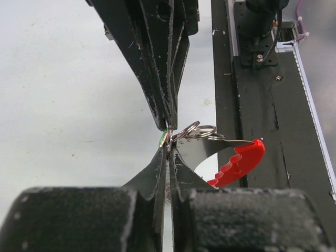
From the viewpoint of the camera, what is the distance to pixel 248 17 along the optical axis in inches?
15.52

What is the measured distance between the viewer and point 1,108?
0.415 meters

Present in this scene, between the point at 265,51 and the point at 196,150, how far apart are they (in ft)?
1.143

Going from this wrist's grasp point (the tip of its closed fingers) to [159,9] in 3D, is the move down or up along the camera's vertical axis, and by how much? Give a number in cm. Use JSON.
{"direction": "up", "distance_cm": 8.3}

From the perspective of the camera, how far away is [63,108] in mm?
401

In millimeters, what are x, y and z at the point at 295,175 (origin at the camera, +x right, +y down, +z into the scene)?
(189, 72, 305)

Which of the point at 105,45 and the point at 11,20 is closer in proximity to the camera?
the point at 105,45

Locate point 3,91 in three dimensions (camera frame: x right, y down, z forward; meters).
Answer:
(-0.357, -0.077, 0.435)

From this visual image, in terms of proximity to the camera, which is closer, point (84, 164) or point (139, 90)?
point (84, 164)

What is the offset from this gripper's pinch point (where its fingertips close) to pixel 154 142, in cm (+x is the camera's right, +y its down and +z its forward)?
(-2.3, 0.8, 20.4)

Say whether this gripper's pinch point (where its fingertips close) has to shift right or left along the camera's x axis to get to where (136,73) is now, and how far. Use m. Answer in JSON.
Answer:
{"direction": "left", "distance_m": 0.020}

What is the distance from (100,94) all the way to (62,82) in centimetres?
9.7

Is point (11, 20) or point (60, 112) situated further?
point (11, 20)

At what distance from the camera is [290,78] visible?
382mm

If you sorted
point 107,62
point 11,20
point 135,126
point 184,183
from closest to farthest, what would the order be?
point 184,183 → point 135,126 → point 107,62 → point 11,20

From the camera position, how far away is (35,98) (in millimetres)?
419

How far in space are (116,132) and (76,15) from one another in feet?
1.231

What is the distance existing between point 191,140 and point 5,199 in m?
0.358

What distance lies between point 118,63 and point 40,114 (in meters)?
0.188

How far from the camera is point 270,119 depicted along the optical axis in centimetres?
35.1

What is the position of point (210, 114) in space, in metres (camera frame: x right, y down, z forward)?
(0.073, -0.023, 0.370)

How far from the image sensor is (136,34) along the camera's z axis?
121 millimetres

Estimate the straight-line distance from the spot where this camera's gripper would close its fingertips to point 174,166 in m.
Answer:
0.043

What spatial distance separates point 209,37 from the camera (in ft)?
1.502

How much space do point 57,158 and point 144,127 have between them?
0.162 m

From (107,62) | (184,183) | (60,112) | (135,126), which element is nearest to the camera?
(184,183)

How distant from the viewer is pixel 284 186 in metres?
0.300
